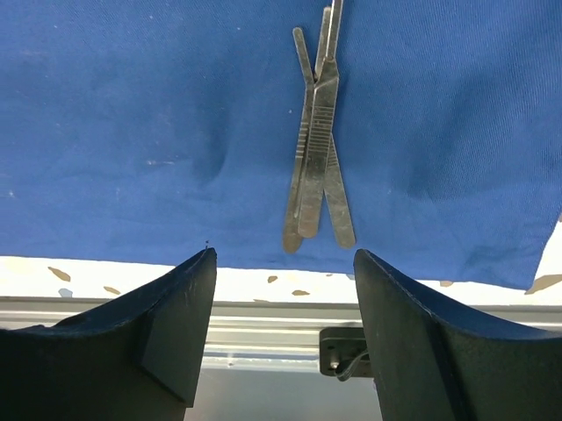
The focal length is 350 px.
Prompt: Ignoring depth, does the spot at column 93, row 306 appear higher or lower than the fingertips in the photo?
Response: The spot at column 93, row 306 is lower in the photo.

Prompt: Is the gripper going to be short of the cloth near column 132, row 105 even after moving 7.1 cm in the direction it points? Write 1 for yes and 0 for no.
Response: 0

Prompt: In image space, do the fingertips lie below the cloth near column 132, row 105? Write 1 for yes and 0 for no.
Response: 1.

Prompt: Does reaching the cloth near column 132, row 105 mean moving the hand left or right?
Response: The lateral correction needed for the cloth near column 132, row 105 is to the left.

